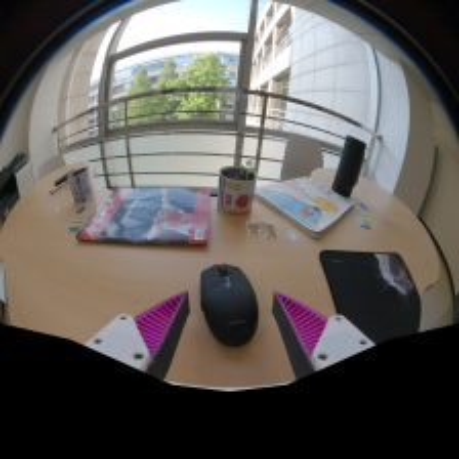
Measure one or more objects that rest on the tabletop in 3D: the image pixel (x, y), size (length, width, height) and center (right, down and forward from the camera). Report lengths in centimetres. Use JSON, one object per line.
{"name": "black computer mouse", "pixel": [228, 302], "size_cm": [10.2, 5.8, 3.6], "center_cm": [-0.3, 8.6, 19.6]}

